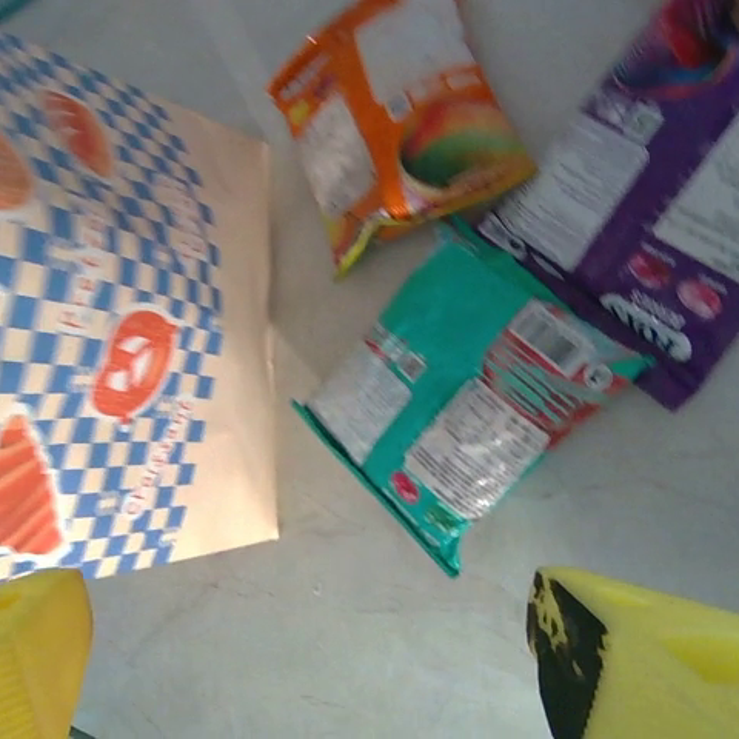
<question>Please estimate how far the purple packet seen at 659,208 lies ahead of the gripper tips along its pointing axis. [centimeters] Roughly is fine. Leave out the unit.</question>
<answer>20</answer>
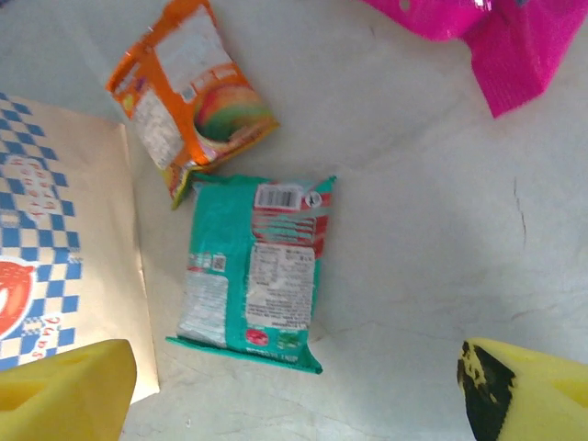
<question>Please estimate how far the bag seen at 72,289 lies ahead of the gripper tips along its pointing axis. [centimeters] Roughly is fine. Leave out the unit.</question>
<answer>14</answer>
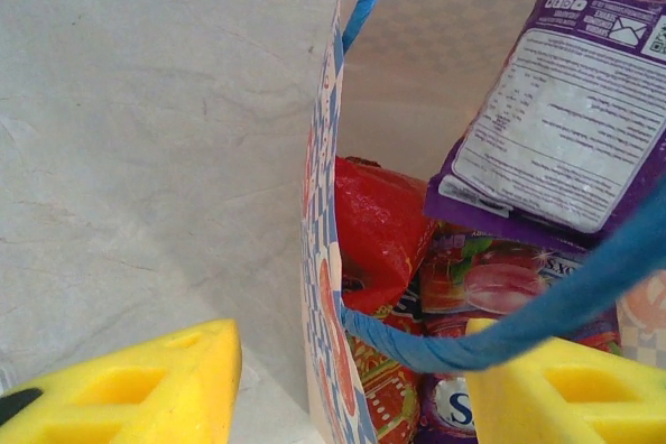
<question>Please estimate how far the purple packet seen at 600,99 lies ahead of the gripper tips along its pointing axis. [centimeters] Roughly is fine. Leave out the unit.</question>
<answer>8</answer>
